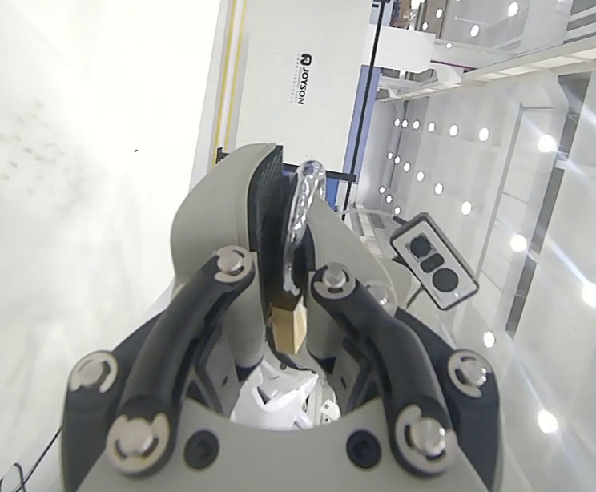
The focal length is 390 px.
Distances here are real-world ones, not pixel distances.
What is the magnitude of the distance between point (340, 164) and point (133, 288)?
9.010ft

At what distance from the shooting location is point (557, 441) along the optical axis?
187.51 inches

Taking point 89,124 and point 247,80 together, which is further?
point 247,80

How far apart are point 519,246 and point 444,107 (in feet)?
9.273

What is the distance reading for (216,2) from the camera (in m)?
0.539

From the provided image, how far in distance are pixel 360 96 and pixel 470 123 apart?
4.011m

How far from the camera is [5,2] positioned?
19.9 cm

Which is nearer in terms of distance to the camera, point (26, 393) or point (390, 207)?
point (26, 393)

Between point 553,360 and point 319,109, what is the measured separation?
167.62 inches

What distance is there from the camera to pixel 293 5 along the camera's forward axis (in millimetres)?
2676

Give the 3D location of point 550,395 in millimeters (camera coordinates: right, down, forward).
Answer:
(3061, 1810, 4861)

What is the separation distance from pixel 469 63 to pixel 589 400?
4.535m

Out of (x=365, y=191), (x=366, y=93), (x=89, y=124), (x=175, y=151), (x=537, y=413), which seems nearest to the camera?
(x=89, y=124)

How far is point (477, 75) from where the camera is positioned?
5.268 metres

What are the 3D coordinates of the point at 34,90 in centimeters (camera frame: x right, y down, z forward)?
(-18.4, -10.6, 24.5)

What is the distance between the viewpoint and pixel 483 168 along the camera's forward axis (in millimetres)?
5828

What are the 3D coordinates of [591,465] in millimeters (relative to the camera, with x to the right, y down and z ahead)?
(3192, 2394, 4358)

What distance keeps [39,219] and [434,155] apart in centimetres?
730.2

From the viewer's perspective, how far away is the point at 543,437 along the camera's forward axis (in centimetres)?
497.7

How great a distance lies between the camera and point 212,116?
280.1cm

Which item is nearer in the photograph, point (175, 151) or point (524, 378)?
point (175, 151)

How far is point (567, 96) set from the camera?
4471 millimetres

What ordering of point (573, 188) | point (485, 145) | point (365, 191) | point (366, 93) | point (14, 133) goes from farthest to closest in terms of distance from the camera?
point (365, 191)
point (485, 145)
point (573, 188)
point (366, 93)
point (14, 133)
